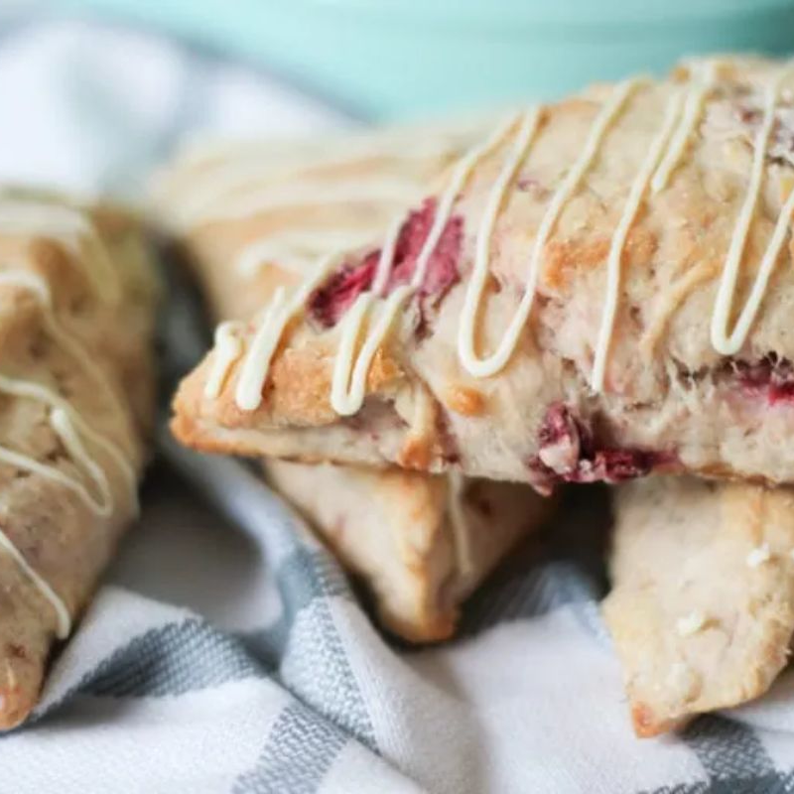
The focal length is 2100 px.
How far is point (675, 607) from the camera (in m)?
0.248
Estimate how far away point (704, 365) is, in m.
0.237
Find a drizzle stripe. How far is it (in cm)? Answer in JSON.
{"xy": [623, 237], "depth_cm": 24.0}
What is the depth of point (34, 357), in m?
0.273
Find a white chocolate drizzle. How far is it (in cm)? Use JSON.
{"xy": [15, 388], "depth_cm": 26.3}
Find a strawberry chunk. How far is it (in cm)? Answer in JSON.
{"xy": [400, 270], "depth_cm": 25.4}
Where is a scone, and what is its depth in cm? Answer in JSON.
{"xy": [272, 251], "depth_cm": 29.1}
